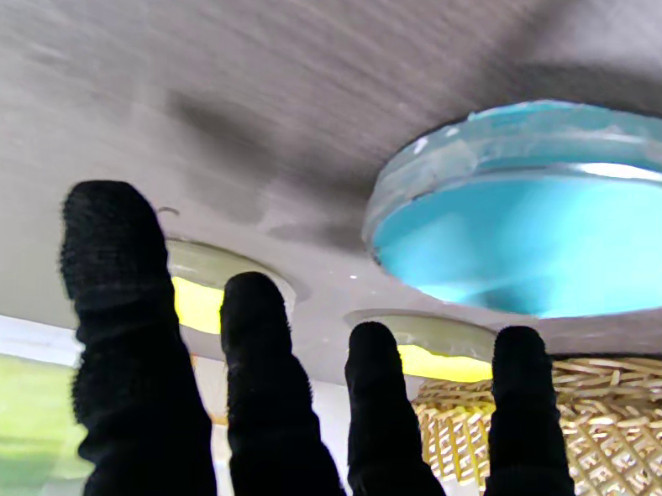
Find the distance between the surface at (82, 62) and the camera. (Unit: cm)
About 9.8 cm.
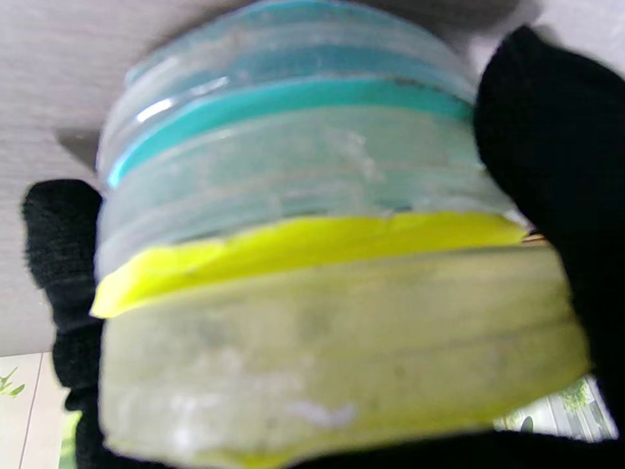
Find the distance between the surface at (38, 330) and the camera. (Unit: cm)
About 31.9 cm.
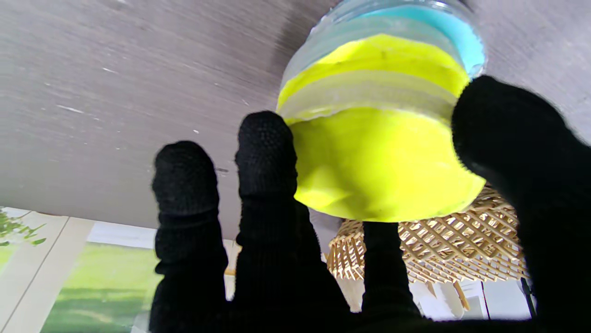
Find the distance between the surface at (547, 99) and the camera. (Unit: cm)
About 14.7 cm.
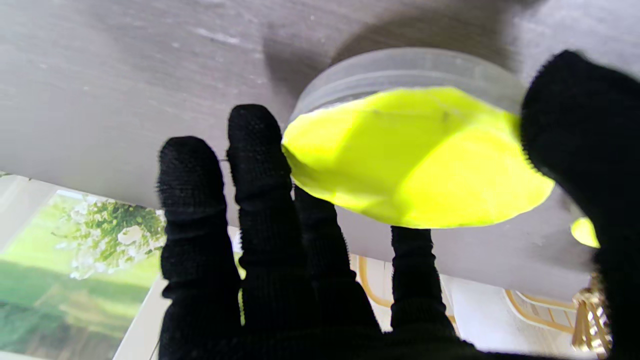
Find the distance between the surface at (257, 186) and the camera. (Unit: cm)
About 8.6 cm.
